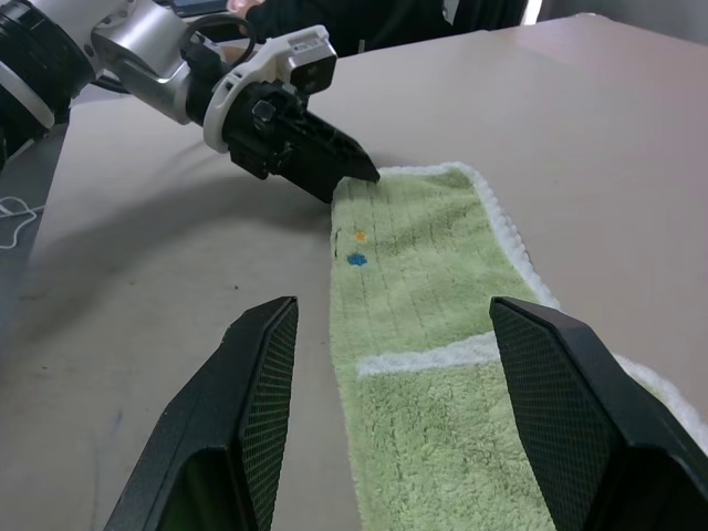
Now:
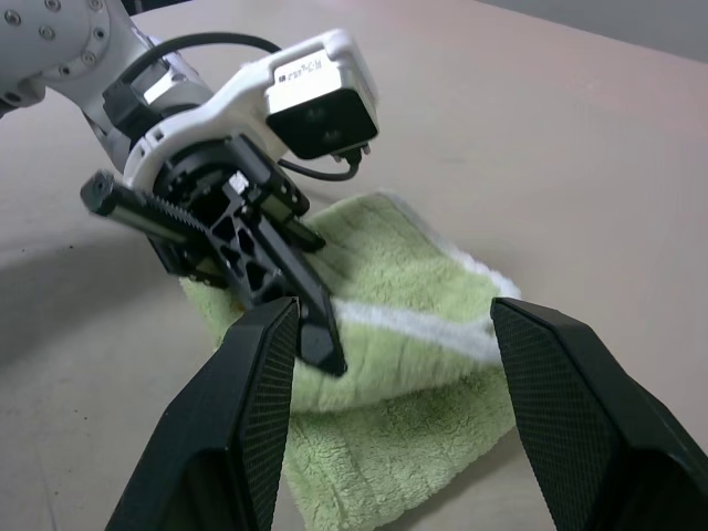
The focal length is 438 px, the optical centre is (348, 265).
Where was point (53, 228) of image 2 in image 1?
[225, 258]
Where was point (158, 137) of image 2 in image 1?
moved
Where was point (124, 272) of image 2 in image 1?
hidden
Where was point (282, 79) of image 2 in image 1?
moved
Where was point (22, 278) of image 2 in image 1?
[184, 305]
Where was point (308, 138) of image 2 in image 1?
moved
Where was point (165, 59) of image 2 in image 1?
moved
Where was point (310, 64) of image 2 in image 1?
moved
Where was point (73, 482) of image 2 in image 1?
out of view
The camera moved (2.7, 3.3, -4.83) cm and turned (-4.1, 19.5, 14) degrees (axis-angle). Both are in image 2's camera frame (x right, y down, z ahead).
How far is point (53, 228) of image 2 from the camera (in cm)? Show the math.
Same point in image 1: (225, 258)
Lens distortion: small
Corrected for the turn = (225, 258) rotated by (4.1, -19.5, -14) degrees = (39, 278)
Shift in y = 278 - 228 = 50 px
Pixels from centre = 278 - 265 = 13 px
Depth = (focal length * move down - pixels from centre * move ahead) / shift = (438 * 3.3 - 13 * (-4.83)) / 50 = (1445.4 - (-62.79)) / 50 = 1508.19 / 50 = 30.2 cm
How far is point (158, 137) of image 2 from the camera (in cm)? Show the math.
Same point in image 1: it moved, so can't triangulate
Estimated depth ~ 18.4 cm
